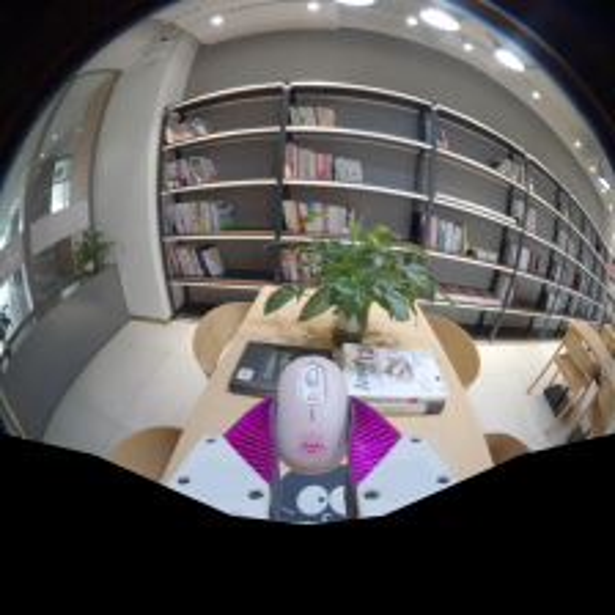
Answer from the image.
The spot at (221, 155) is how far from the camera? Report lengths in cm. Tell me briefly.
From where the picture was taken, the spot at (221, 155) is about 172 centimeters away.
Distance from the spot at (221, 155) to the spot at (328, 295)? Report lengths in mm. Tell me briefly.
The spot at (328, 295) and the spot at (221, 155) are 1925 millimeters apart.
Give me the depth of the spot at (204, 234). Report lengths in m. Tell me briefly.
The distance from the camera to the spot at (204, 234) is 1.82 meters.
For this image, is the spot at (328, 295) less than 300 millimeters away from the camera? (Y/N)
N
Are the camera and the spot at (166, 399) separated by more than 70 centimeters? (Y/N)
Y
